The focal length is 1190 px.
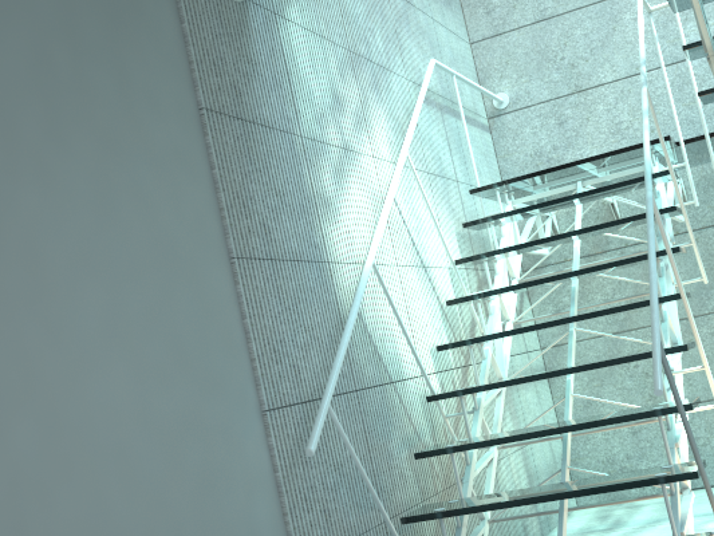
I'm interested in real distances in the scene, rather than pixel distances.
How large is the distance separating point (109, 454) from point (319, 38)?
2.13 metres

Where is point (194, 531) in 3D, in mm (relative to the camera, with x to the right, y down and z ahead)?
(-357, 580, 2590)

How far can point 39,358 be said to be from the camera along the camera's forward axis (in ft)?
7.26

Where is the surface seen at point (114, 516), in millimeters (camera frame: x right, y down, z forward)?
(-481, 493, 2320)

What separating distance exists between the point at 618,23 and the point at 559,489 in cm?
328

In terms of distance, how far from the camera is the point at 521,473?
17.0 feet

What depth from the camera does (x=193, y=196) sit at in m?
2.96

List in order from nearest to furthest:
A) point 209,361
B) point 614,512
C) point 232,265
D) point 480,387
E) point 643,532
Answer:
point 209,361, point 232,265, point 480,387, point 643,532, point 614,512

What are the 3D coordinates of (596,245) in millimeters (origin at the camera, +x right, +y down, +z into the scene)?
(1182, -109, 5988)

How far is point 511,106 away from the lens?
6.15m

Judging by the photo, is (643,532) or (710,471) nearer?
(643,532)

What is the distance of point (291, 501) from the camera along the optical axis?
303cm

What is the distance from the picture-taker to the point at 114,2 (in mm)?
2820

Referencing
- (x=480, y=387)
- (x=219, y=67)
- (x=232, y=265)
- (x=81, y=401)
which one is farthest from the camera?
(x=480, y=387)

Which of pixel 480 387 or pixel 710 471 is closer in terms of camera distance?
pixel 480 387

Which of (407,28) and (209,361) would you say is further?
(407,28)

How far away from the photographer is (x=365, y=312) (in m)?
3.86

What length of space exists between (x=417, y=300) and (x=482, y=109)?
2033 mm

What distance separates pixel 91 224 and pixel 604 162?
300cm

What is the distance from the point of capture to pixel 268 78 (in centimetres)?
358

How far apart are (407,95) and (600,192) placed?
0.88m

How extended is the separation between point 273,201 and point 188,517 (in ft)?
3.65

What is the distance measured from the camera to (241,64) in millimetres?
3411
